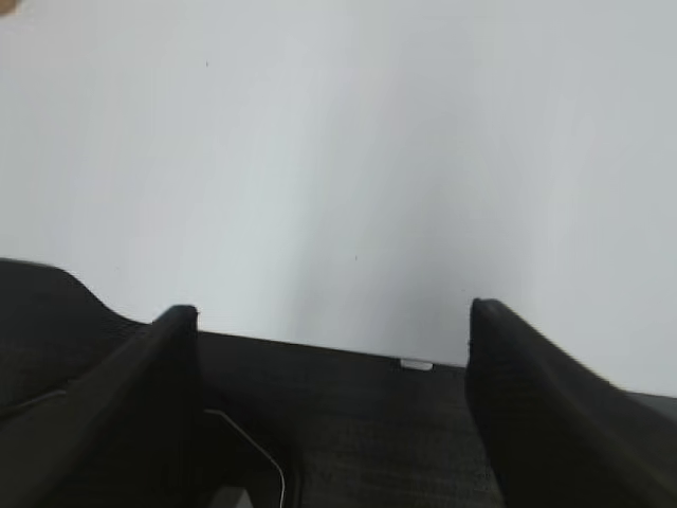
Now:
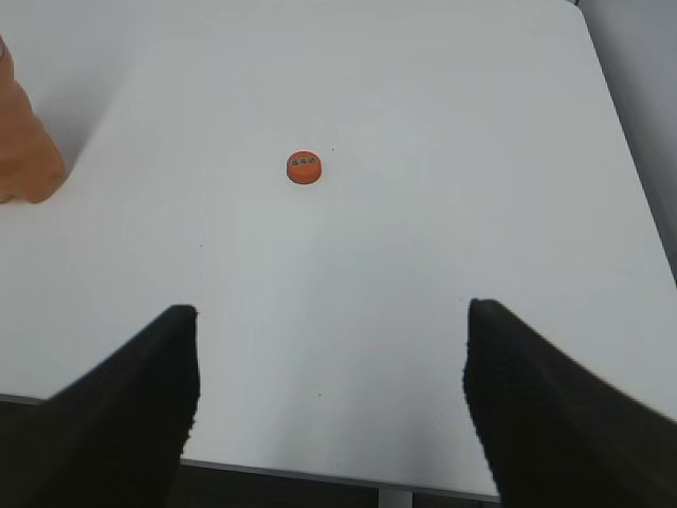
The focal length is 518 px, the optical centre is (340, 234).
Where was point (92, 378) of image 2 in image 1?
on the gripper
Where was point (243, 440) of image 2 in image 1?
[273, 312]
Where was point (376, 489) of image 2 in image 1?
[415, 360]
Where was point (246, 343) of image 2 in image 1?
[273, 202]
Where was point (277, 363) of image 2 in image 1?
[309, 227]
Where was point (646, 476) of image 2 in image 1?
on the gripper
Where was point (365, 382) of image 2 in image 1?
[410, 252]
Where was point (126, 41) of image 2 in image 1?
out of view
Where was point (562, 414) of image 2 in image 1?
on the gripper
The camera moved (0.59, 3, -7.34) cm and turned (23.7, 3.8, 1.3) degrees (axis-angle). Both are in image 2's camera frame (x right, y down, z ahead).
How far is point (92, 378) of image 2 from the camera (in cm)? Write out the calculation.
In image 1: it moves with the camera, so can't triangulate
Estimated depth ≈ 8.6 cm
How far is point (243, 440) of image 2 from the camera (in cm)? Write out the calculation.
In image 1: (273, 312)
Lens distortion: small
Corrected for the turn = (273, 312) rotated by (-23.7, -3.8, -1.3) degrees = (227, 566)
Disparity in y = 566 - 440 = 126 px
Pixels from centre = 566 - 234 = 332 px
Depth = (focal length * move down - pixels from centre * move ahead) / disparity = (518 * 3 - 332 * (-7.34)) / 126 = (1554 - (-2436.88)) / 126 = 3990.88 / 126 = 31.7 cm
